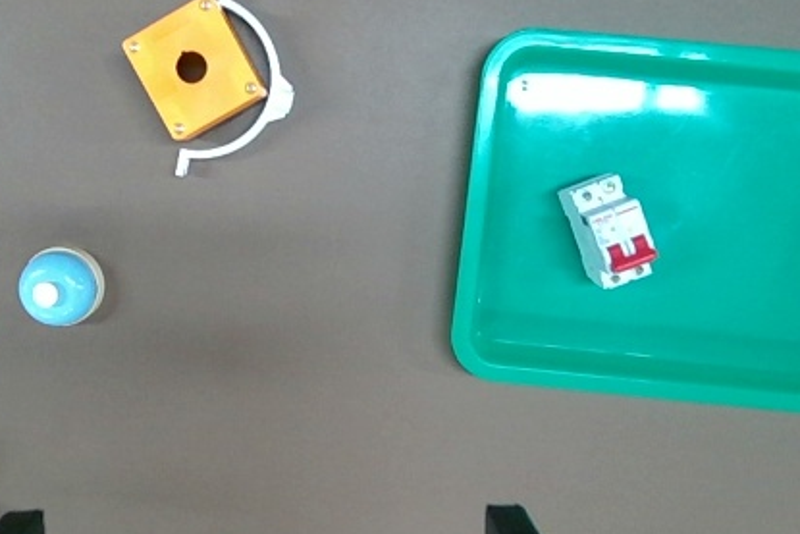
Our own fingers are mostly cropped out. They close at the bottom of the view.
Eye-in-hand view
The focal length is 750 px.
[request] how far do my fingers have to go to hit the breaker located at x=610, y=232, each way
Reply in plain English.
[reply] Relative to the jaws and in their own frame, the breaker located at x=610, y=232 is 0.217 metres right, 0.031 metres up and 0.353 metres forward.
